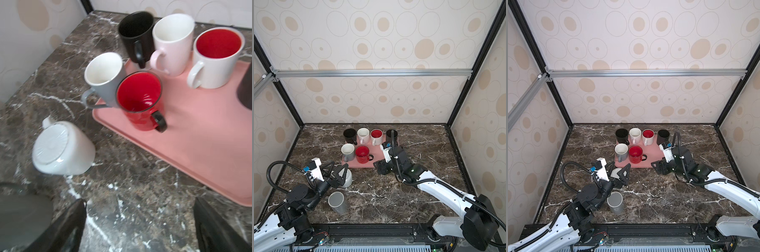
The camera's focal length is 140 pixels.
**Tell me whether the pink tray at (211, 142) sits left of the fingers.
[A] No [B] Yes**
[A] No

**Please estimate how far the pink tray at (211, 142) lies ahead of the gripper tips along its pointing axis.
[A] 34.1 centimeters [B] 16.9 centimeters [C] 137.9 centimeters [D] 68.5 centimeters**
[B] 16.9 centimeters

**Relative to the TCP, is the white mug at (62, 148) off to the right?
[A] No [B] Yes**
[A] No

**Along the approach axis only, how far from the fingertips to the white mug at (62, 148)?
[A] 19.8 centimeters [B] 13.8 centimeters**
[B] 13.8 centimeters

